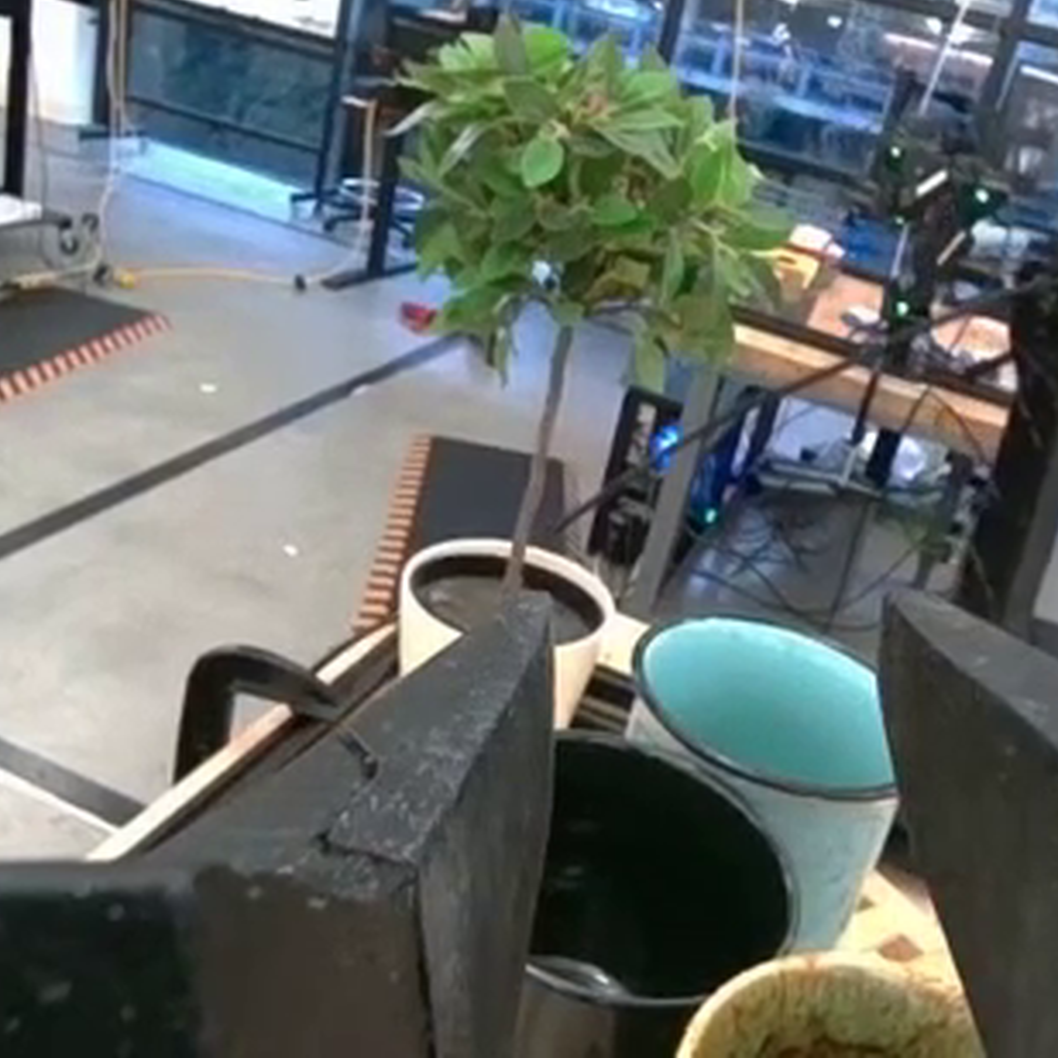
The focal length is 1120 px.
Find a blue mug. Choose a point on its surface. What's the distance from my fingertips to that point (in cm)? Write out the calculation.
Where the fingertips would meet: at (720, 642), depth: about 11.0 cm
Blue mug: at (702, 661), depth: about 44.6 cm
Forward = object depth - fingertip depth = 44.6 - 11.0 = 33.6 cm
Right of the fingertips: about 2.4 cm
Down from the fingertips: about 6.6 cm
Distance = sqrt(forward^2 + right^2 + down^2) = sqrt(33.6^2 + 2.4^2 + 6.6^2) = 34.3 cm
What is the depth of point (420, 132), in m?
0.60
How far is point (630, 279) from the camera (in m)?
0.62
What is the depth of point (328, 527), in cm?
296.8
